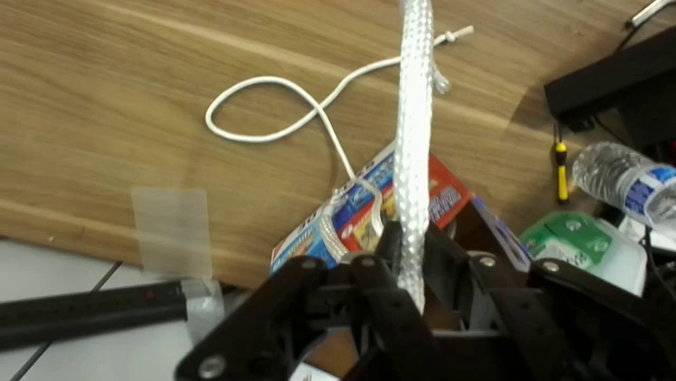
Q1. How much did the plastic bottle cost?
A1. Can't tell from the photo

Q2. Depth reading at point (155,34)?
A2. ~419 millimetres

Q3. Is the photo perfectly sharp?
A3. No, it's somewhat blurry

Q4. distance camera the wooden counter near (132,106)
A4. ~450 millimetres

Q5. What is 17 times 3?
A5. 51

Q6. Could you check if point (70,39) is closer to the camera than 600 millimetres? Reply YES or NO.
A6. YES

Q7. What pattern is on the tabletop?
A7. Wood grain

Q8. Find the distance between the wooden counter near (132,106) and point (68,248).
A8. ~228 millimetres

